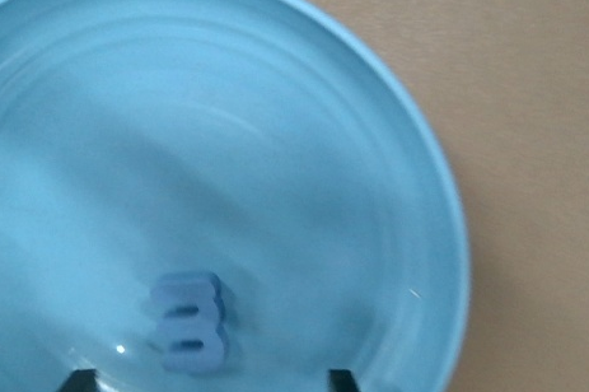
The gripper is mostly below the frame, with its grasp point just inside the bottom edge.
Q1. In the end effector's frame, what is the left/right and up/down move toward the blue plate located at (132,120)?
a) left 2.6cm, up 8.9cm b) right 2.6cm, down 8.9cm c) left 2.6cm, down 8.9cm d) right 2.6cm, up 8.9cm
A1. a) left 2.6cm, up 8.9cm

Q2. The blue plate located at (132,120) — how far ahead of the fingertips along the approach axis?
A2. 0.8cm

